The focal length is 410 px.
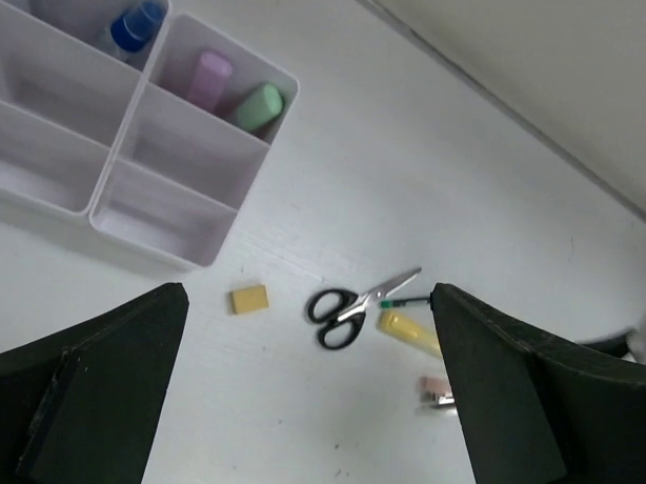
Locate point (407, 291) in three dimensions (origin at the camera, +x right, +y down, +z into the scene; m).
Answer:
(0.100, 0.059, 0.485)

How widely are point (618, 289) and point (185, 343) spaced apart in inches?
26.98

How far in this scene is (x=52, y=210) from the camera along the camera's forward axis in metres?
0.296

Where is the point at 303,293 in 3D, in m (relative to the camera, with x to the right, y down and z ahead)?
(-0.020, 0.053, 0.427)

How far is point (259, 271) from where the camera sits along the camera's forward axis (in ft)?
1.341

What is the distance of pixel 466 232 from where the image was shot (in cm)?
53.6

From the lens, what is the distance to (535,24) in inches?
19.08

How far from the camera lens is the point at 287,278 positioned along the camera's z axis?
0.421 m

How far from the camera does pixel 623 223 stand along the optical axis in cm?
70.2

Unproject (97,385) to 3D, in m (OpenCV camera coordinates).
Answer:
(-0.051, 0.033, 0.092)

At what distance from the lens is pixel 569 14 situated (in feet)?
1.505

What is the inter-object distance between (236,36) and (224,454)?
16.19 inches

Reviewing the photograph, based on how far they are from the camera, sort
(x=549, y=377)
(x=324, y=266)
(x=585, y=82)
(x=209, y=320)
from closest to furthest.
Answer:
(x=549, y=377) < (x=209, y=320) < (x=324, y=266) < (x=585, y=82)

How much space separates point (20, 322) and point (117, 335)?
0.950ft

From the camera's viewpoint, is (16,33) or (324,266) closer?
(16,33)

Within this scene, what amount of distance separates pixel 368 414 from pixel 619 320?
49.4 centimetres

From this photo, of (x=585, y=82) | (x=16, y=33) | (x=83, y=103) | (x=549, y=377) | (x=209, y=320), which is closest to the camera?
(x=549, y=377)

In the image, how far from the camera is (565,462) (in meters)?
0.070

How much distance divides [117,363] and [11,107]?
0.240m

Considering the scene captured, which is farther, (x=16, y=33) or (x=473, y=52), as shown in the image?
(x=473, y=52)

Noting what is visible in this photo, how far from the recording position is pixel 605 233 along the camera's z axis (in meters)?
0.676

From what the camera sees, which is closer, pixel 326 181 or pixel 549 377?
pixel 549 377

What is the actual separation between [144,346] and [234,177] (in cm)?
27.1
